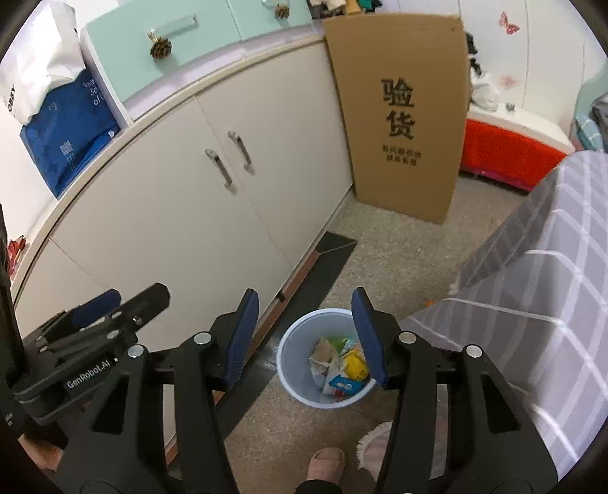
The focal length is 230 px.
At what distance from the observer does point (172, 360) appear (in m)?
0.066

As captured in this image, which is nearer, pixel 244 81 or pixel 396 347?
pixel 396 347

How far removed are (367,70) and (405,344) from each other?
0.774 m

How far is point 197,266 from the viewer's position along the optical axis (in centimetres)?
50.5

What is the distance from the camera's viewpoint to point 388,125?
718mm

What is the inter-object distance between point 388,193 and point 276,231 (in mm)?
534

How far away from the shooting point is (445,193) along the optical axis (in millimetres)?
789

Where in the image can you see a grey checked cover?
[532,289]

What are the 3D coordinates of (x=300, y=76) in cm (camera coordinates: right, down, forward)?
(-1.4, -46.1, 57.2)

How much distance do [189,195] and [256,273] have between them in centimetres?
33.9

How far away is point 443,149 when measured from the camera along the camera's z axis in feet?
2.173

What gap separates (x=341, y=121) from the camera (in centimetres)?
82.4

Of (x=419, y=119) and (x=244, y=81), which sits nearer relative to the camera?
(x=244, y=81)

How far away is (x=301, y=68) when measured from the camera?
56.1 cm

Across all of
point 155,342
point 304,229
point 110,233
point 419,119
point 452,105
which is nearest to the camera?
point 110,233

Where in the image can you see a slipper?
(325, 467)

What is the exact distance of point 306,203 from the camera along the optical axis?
803mm

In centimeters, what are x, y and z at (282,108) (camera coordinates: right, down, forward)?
(-6.1, -34.0, 56.7)

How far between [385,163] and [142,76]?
2.775 feet
